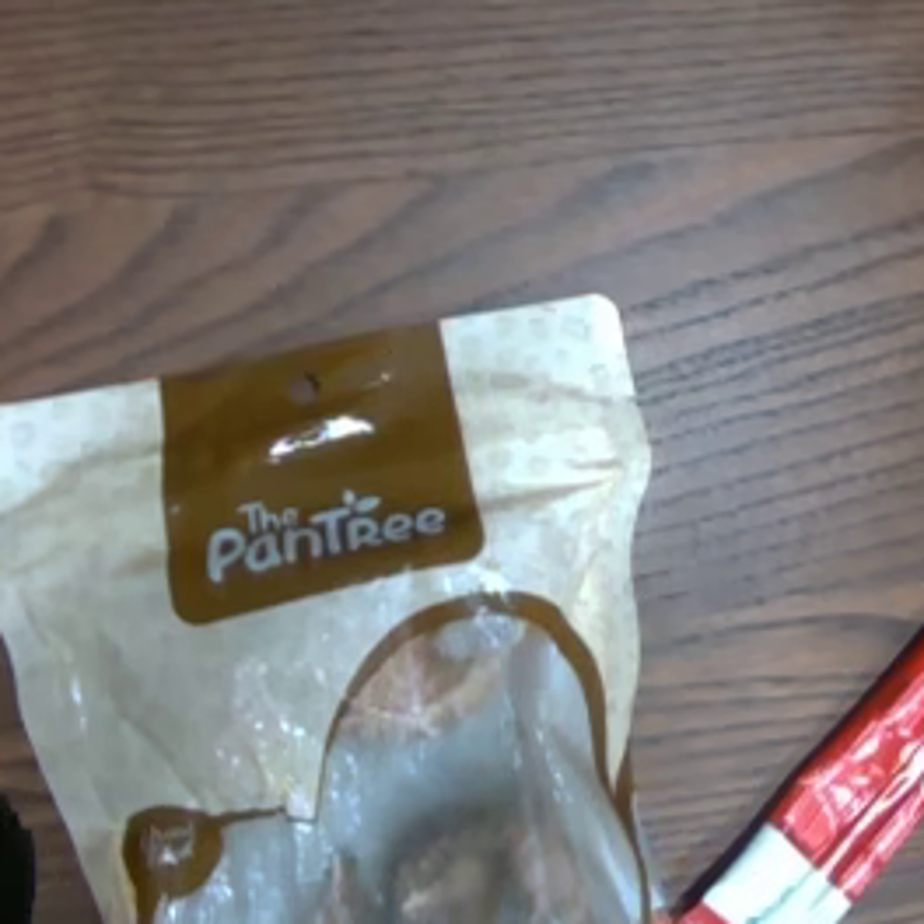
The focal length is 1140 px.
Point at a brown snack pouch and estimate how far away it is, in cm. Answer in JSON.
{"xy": [306, 568], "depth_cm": 25.3}
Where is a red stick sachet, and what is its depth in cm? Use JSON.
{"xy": [848, 806], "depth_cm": 28.6}
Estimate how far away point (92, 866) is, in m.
0.261
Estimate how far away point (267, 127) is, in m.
0.287
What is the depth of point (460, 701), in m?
0.260
